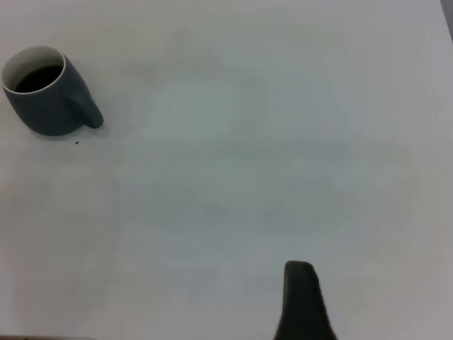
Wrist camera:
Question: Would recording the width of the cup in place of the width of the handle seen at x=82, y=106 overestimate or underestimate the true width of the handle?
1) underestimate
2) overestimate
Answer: 2)

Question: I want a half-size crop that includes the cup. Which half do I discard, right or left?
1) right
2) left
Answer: 1)

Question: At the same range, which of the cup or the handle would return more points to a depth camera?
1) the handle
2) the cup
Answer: 2)

